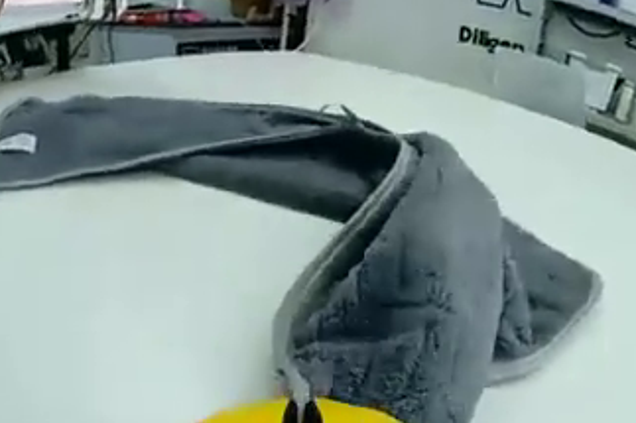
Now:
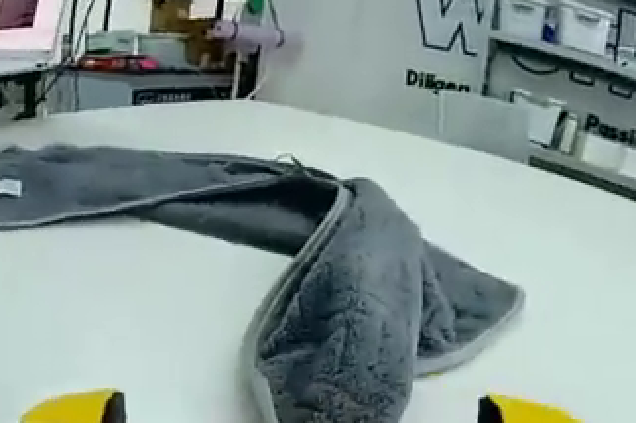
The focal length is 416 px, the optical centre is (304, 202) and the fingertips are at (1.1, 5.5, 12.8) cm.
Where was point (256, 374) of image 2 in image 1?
[290, 363]
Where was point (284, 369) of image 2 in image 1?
[329, 361]
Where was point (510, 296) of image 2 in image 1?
[586, 282]
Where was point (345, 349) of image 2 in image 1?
[412, 344]
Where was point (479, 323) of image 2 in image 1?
[554, 317]
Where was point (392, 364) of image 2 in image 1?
[467, 366]
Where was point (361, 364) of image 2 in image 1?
[430, 365]
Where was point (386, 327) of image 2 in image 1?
[462, 319]
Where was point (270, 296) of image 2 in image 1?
[311, 269]
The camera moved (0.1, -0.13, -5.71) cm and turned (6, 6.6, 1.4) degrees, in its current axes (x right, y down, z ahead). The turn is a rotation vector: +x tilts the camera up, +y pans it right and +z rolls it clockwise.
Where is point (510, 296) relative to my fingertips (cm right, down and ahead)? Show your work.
Match in image 1: (586, 282)
Lens distortion: too large to triangulate
Estimated depth ≈ 32.3 cm
Right of the camera ≈ 17.9 cm
Down from the camera ≈ 8.1 cm
From the fingertips = (right, down, depth) − fingertips = (17.9, 8.1, 32.3) − (1.1, 5.5, 12.8) = (16.8, 2.6, 19.5) cm
Between the fingers? no
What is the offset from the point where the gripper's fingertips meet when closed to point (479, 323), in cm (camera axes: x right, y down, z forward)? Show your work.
Match in image 1: (554, 317)
Lens distortion: too large to triangulate
Estimated depth ≈ 28.2 cm
Right of the camera ≈ 13.1 cm
Down from the camera ≈ 9.1 cm
From the fingertips = (right, down, depth) − fingertips = (13.1, 9.1, 28.2) − (1.1, 5.5, 12.8) = (12.0, 3.6, 15.4) cm
Between the fingers? no
